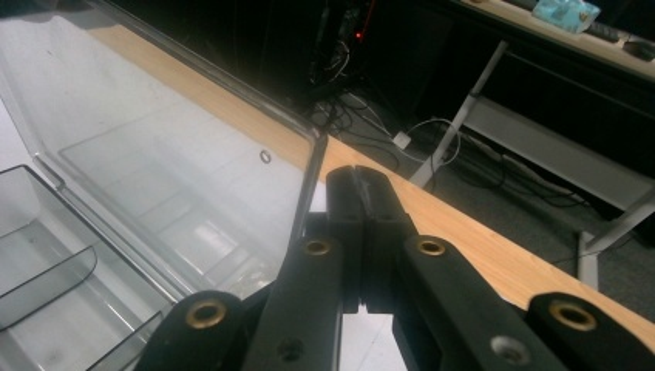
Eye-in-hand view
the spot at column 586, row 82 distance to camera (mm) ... 1173
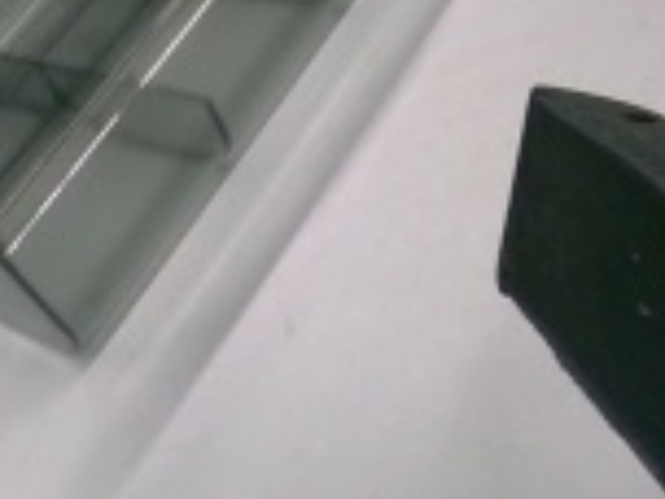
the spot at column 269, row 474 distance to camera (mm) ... 185
